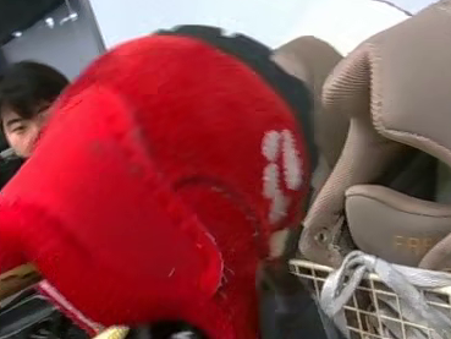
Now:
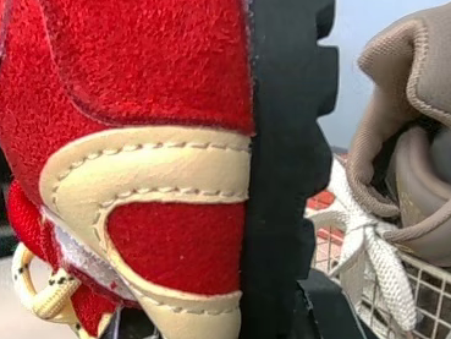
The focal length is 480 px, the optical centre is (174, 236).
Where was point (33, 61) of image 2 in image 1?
moved
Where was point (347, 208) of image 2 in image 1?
hidden
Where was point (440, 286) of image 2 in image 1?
[310, 274]
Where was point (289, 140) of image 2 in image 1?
moved
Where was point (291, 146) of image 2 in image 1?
moved
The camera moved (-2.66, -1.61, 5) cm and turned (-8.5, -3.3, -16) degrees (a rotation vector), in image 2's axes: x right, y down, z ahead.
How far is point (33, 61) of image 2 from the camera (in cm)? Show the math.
Same point in image 1: it moved, so can't triangulate
Depth ≈ 6.2 cm
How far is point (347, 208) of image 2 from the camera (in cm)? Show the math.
Same point in image 1: hidden, so can't triangulate
Depth ≈ 22.9 cm
